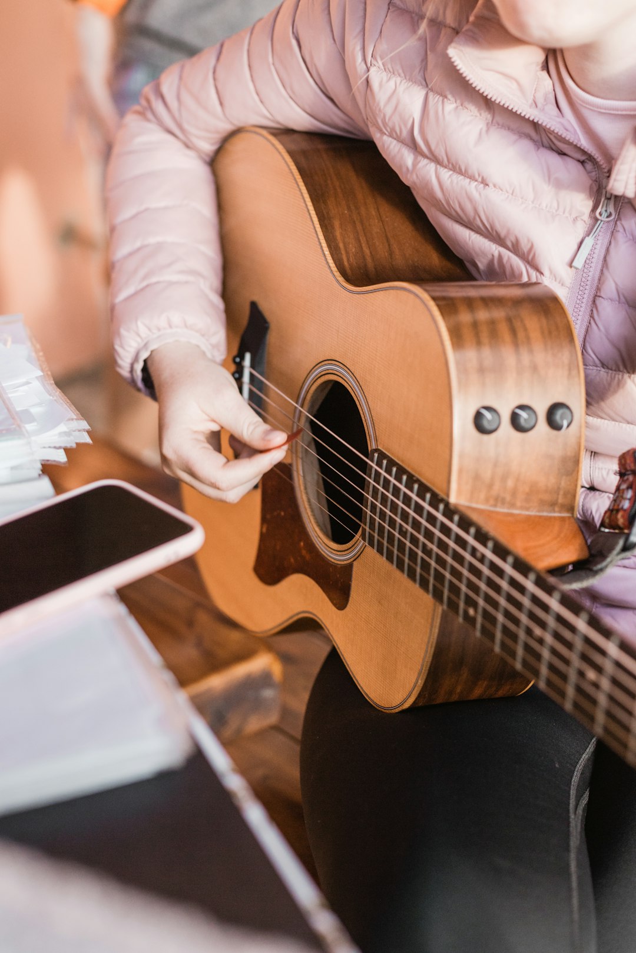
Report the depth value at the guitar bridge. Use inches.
34.9in
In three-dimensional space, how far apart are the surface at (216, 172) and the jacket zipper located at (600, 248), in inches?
15.6in
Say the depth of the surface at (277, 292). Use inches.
34.2in
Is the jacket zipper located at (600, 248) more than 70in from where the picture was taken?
no
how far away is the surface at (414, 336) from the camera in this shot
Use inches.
27.3in
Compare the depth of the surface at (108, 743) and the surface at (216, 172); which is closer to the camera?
the surface at (108, 743)
